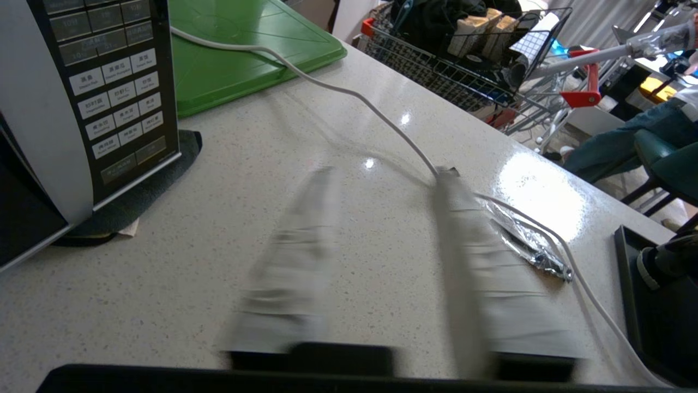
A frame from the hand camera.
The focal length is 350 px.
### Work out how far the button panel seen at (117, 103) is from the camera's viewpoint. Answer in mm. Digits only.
268

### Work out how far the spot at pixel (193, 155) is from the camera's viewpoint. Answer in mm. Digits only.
409

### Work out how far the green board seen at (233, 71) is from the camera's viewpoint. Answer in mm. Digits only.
534

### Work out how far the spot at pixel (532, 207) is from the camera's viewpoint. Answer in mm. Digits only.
587

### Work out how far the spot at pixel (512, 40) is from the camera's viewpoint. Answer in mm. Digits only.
1140

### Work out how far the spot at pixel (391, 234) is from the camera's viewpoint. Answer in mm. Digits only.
441

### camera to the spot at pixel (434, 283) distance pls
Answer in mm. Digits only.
412

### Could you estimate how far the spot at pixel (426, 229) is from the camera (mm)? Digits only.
467

